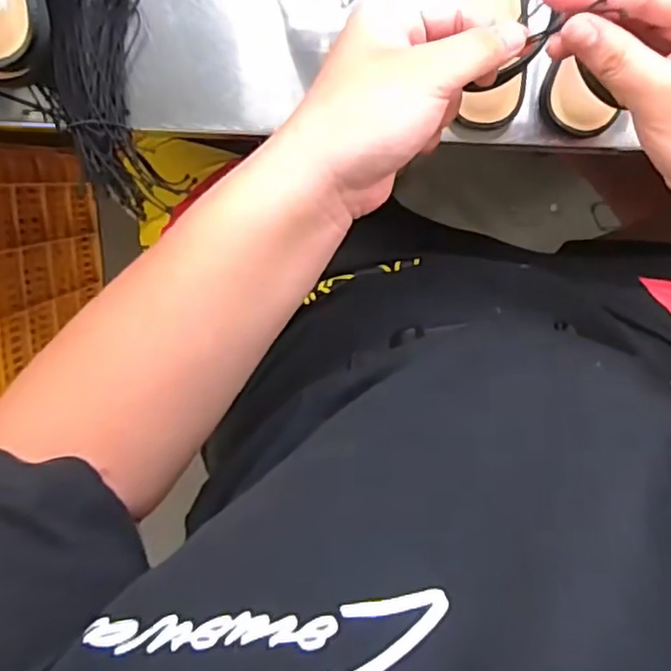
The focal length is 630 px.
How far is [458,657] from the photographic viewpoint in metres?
0.202

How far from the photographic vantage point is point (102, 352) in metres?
0.327

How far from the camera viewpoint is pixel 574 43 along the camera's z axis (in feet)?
0.834

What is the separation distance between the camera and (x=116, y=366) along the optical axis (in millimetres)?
326

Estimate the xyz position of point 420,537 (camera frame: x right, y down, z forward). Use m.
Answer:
(0.033, 0.070, 0.242)

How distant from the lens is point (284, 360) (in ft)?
1.509

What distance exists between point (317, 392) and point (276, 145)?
176 mm

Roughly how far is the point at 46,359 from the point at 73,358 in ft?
0.054

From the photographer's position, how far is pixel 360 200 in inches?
11.98

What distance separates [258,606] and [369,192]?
0.588 ft

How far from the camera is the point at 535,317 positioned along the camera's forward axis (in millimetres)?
411

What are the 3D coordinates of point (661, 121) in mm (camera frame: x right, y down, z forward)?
(150, -98, 258)

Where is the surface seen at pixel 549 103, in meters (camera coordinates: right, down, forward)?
(0.145, -0.158, 0.388)

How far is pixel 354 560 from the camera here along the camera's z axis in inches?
9.15

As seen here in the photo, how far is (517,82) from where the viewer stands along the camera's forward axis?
0.380 m

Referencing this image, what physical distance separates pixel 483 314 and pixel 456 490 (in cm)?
17.1
